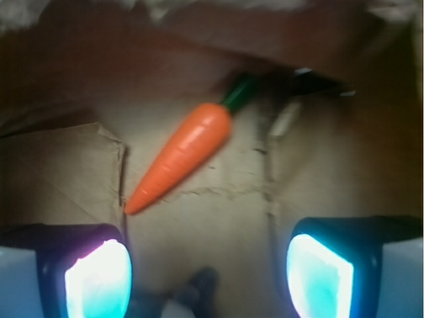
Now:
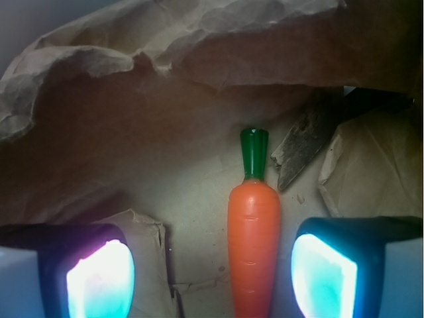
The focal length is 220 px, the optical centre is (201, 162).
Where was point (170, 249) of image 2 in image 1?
[125, 167]
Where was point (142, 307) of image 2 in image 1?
[90, 211]
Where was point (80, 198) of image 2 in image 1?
[47, 106]
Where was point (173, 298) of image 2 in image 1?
[120, 206]
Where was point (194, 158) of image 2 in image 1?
[163, 94]
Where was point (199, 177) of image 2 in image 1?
[163, 113]
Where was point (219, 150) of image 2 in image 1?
[186, 93]
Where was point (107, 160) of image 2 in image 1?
[82, 75]
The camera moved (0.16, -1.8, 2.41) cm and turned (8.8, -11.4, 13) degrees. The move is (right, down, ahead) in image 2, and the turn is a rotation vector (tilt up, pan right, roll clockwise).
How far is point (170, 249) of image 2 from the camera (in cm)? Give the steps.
In image 1: (125, 167)
Lens distortion: small
Corrected for the turn = (125, 167) rotated by (-8.8, 11.4, -13) degrees = (177, 212)
Parallax in y = 212 − 249 = -37 px
Pixels from centre = 212 − 162 = 50 px
Depth = (focal length × move down − pixels from centre × move ahead) ÷ parallax = (220 × (-1.8) − 50 × 2.41) ÷ (-37) = (-396 − 120.5) ÷ (-37) = -516.5 ÷ (-37) = 14.0 cm
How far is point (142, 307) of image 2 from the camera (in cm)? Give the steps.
In image 1: (90, 211)
Lens distortion: too large to triangulate
Depth by eye ≈ 12.8 cm
